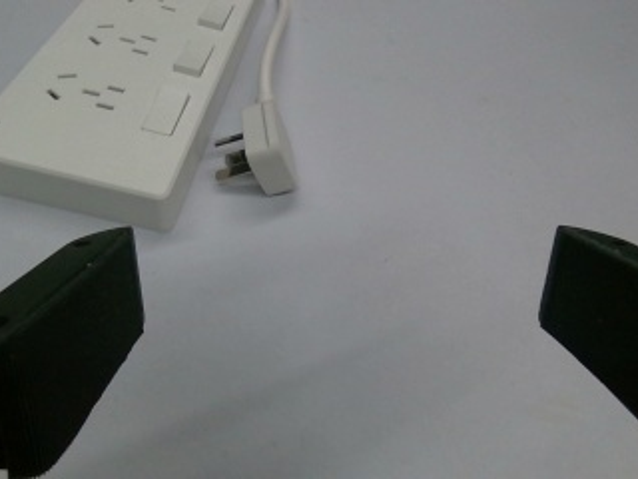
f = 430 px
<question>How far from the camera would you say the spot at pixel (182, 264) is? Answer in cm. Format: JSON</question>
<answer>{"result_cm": 18.6}</answer>
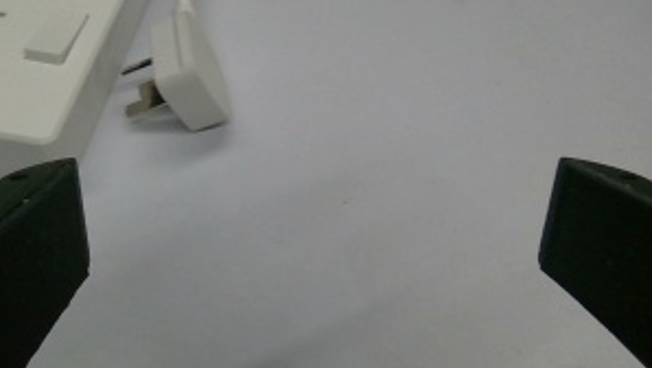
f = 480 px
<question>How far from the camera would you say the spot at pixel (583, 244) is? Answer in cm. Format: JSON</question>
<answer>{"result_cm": 8.9}</answer>
